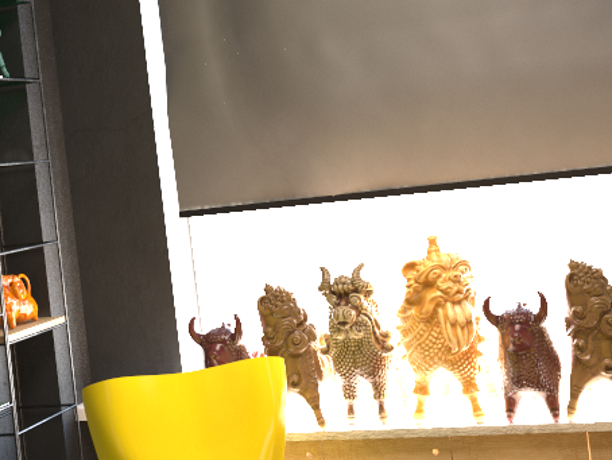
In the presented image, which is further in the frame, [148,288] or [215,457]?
[148,288]

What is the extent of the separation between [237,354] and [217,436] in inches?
25.7

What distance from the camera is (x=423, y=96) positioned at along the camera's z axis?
4772 mm

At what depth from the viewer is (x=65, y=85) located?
5198mm

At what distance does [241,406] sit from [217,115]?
5.27 feet

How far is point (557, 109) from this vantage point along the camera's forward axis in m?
4.64

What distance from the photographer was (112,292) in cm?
523

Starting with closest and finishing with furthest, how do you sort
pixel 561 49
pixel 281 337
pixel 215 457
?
1. pixel 215 457
2. pixel 281 337
3. pixel 561 49

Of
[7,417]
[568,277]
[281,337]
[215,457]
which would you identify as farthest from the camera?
[7,417]

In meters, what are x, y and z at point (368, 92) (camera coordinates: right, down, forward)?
(0.25, -0.56, 4.82)

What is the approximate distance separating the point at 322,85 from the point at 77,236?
4.28 feet

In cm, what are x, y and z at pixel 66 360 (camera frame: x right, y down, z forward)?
(-102, 55, 509)

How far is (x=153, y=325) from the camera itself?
5.19m

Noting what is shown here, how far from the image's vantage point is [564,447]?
13.6ft

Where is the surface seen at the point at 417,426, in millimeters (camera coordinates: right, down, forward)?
(378, 672, 4263)

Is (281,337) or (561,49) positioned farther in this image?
(561,49)

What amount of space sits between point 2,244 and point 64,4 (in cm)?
110

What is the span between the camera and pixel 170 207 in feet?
17.0

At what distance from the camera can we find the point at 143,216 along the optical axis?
16.9ft

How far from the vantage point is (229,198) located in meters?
5.04

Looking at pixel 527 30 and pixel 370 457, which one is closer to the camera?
pixel 370 457

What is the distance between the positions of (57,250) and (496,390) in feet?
6.26

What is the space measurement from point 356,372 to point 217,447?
76 cm
